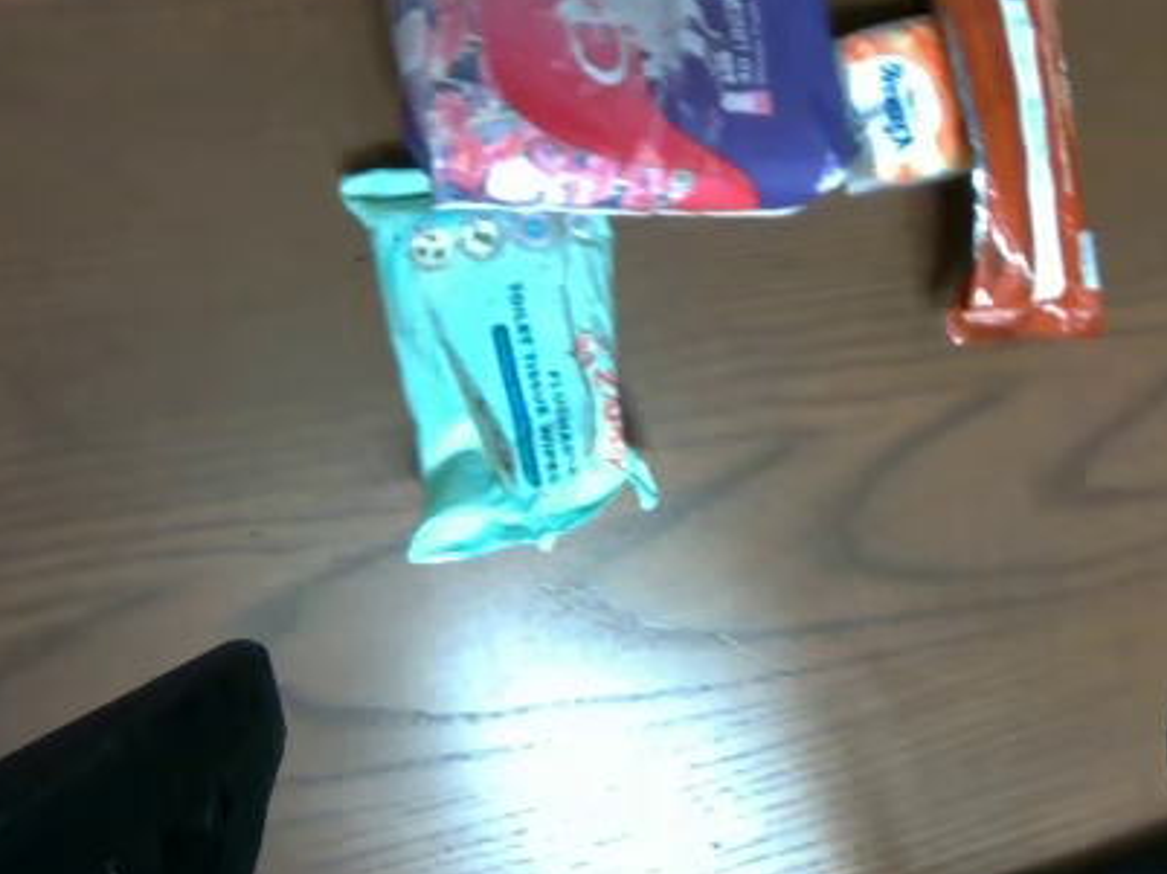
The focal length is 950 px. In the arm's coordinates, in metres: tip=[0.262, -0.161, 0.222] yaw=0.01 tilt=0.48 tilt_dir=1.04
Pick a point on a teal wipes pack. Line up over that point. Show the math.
Teal wipes pack: pixel (492, 274)
Going straight down, the gripper lands at: (552, 447)
Offset right in the image ≈ -0.017 m
Offset up in the image ≈ 0.050 m
Image right, in the arm's axes = (cos(yaw), sin(yaw)) = (cos(0.01), sin(0.01)) = (1.000, 0.010)
Image up, in the arm's axes = (-sin(yaw), cos(yaw)) = (-0.010, 1.000)
Move = offset right × image right + offset up × image up = -0.017 × (1.000, 0.010) + 0.050 × (-0.010, 1.000) = (-0.018, 0.050) m
New position = tip + move = (0.262, -0.161) + (-0.018, 0.050) = (0.244, -0.111) m
Length of the move = √((-0.018)² + 0.050²) = 0.053 m
Lined up to begin with (within 0.02 m)? 0.053 ≥ 0.02, so no
